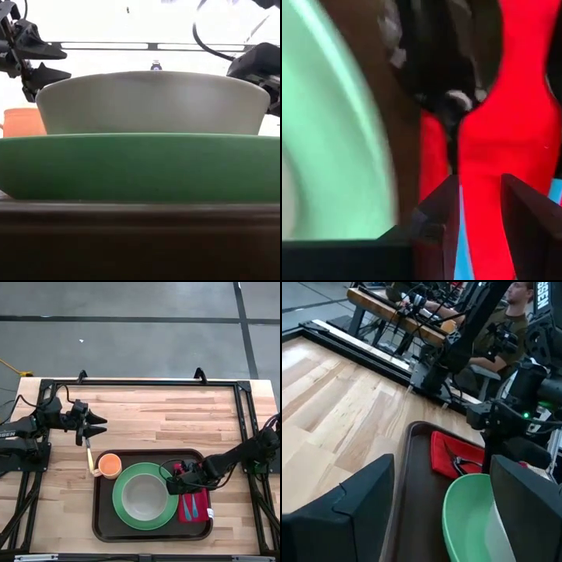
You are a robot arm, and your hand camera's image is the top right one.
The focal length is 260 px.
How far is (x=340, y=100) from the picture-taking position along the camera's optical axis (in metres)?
0.124

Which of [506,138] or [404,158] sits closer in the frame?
[506,138]

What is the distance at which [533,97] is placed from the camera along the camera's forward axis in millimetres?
97

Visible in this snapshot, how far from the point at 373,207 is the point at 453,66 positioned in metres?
0.088

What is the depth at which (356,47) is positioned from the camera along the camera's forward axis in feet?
0.386

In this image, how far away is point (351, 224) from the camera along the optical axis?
15.7cm

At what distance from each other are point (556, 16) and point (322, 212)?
6.26 inches

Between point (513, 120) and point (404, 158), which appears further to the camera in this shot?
point (404, 158)

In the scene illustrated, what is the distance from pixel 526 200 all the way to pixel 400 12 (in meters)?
0.083

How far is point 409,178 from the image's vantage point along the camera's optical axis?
137 millimetres

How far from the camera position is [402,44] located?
0.346 feet

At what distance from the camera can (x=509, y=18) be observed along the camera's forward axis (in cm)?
8.8

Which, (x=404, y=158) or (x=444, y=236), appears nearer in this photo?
(x=444, y=236)

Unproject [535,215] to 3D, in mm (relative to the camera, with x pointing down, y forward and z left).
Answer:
(20, 64, -30)

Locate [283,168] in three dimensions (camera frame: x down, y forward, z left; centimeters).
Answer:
(1.6, 15.6, 7.8)

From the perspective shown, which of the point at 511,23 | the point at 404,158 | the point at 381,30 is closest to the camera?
the point at 511,23

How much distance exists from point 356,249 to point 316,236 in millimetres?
156

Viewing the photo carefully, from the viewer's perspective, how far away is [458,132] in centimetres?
11.6

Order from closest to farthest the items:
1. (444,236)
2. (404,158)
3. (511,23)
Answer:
(444,236)
(511,23)
(404,158)

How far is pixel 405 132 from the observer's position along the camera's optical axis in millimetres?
126

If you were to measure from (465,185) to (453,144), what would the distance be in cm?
2.2

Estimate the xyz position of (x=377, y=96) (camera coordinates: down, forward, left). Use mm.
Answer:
(-21, 124, 20)
